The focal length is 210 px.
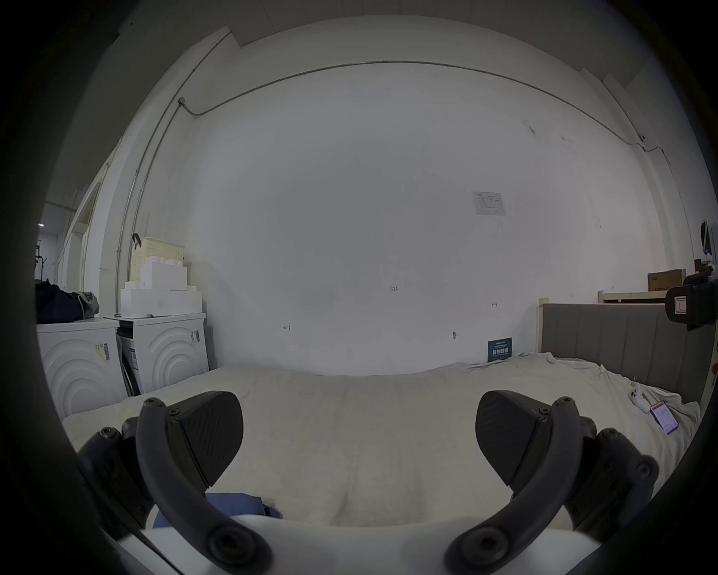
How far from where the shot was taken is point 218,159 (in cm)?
134.8

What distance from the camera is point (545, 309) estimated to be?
3.049 ft

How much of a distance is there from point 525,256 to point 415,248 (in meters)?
0.748

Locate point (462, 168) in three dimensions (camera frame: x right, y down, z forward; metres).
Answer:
(0.667, -0.779, 1.137)

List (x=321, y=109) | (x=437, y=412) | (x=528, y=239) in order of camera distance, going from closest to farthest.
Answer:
(x=437, y=412)
(x=528, y=239)
(x=321, y=109)

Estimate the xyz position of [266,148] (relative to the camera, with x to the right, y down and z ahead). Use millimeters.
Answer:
(-716, -1067, 1294)

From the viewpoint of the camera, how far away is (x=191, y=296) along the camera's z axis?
43.38 inches

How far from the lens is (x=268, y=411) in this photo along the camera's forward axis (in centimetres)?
64.0

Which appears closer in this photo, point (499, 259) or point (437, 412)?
point (437, 412)

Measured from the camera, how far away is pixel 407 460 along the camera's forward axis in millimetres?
395

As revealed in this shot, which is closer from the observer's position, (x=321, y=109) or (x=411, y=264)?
(x=411, y=264)

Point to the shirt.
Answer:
(238, 507)

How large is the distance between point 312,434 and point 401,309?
79.2 cm

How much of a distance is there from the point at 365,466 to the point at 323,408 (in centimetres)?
34.0

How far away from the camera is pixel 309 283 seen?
3.956 ft

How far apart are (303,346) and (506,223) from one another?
1.470 meters

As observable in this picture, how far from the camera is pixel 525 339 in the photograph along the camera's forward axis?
1043 millimetres

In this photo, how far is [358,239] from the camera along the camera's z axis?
1.188 m
